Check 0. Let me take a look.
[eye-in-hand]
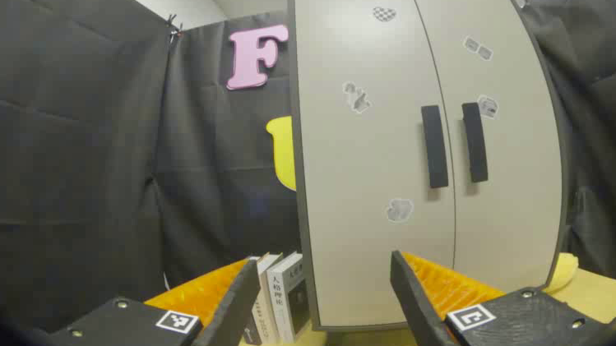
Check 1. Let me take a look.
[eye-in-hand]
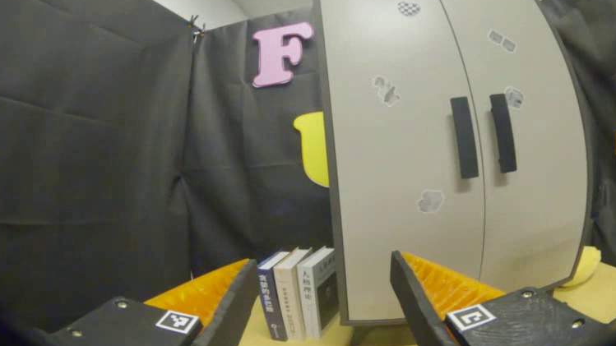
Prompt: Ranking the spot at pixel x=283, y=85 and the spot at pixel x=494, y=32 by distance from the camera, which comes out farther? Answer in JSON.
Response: {"answer": "spot at pixel x=283, y=85"}

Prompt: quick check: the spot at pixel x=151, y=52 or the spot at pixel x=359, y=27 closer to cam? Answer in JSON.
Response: {"answer": "spot at pixel x=359, y=27"}

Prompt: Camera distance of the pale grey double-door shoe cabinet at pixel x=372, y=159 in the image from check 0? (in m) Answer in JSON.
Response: {"answer_m": 0.445}

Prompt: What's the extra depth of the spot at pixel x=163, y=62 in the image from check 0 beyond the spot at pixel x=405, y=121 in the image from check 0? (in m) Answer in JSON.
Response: {"answer_m": 0.605}

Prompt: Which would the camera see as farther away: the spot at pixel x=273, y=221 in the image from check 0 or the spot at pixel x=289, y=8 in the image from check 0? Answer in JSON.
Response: {"answer": "spot at pixel x=273, y=221 in the image from check 0"}

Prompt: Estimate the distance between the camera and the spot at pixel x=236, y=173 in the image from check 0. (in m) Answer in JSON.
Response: {"answer_m": 1.083}

